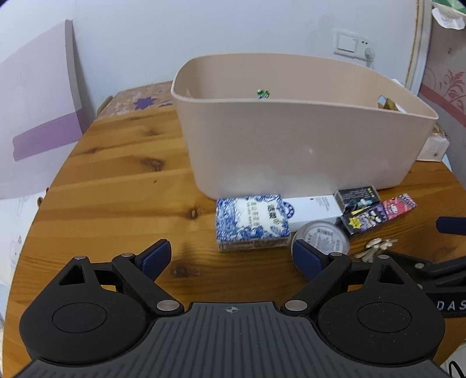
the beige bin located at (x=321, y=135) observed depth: 156 mm
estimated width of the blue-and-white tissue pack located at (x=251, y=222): 63 mm
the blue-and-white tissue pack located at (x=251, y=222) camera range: 186 mm
